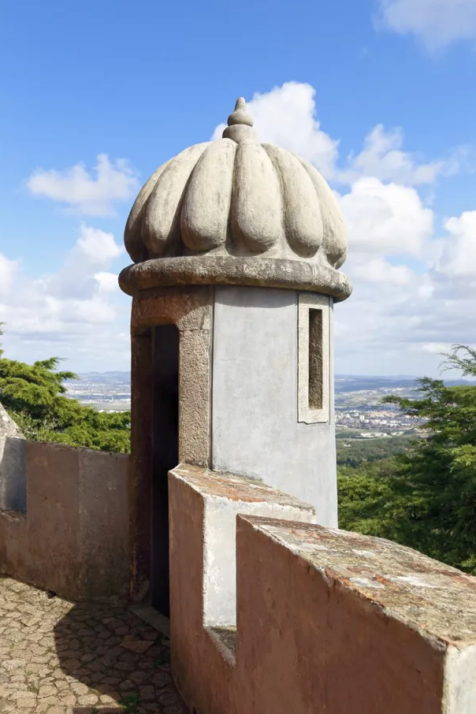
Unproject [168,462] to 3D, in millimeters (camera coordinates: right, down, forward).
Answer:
(-614, 925, 5454)

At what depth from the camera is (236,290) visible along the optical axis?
4.40 m

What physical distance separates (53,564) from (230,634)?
9.17 ft

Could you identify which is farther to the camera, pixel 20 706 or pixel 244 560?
pixel 20 706

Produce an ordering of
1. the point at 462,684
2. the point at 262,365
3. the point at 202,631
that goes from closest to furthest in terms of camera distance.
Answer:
1. the point at 462,684
2. the point at 202,631
3. the point at 262,365

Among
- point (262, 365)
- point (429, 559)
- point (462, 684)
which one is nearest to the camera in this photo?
point (462, 684)

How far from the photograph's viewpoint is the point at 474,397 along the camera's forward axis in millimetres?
11386

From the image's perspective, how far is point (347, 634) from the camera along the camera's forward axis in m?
1.82

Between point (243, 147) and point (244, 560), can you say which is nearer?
point (244, 560)

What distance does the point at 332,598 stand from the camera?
1.90m

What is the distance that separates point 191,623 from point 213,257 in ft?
7.74

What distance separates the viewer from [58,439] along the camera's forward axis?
63.8 feet

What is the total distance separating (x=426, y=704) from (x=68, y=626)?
12.9 ft

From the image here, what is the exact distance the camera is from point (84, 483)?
5288 mm

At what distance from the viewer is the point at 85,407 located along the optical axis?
24.5 m

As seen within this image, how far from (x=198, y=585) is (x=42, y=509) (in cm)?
269

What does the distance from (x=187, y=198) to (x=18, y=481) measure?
3332 mm

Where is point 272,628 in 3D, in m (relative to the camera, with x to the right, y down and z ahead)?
(0.13, 1.04, 2.36)

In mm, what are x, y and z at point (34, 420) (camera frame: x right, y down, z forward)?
(-7231, 2249, 22051)

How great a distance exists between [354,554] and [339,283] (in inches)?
115

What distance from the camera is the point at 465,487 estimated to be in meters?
9.63

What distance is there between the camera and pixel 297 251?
4.59m
